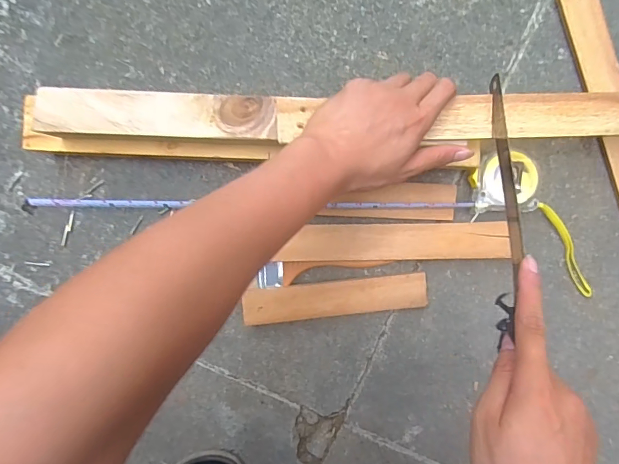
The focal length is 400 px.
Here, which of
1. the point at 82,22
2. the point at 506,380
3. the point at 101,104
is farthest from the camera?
the point at 82,22

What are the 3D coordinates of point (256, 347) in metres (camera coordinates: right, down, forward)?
(-0.056, 0.129, 0.462)

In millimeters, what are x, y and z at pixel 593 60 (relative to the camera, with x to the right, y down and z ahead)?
(314, -189, 411)

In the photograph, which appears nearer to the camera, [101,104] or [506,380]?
[506,380]

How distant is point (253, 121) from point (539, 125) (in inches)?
10.33

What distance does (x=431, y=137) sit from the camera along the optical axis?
353mm

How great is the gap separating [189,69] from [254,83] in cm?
7.3

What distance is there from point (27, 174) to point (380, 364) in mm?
444

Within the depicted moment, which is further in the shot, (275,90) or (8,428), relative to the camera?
(275,90)

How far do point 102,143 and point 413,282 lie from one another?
1.160 feet

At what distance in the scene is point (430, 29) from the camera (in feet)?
1.435

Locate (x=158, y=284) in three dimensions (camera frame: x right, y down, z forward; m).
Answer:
(-0.064, 0.023, 0.183)

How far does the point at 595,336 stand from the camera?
1.414 ft

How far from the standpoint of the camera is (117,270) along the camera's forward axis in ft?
0.607

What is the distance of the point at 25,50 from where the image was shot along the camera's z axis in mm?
478

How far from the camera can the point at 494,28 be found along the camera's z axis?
43.1 cm

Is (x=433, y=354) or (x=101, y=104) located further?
(x=433, y=354)

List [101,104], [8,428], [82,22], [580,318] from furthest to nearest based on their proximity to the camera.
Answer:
[82,22]
[580,318]
[101,104]
[8,428]

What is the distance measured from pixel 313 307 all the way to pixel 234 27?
12.59 inches

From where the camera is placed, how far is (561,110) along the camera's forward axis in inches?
13.50

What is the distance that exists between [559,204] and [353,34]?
0.301 metres

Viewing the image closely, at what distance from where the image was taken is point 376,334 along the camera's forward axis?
0.449 meters

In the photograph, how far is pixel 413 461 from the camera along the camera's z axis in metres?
0.457
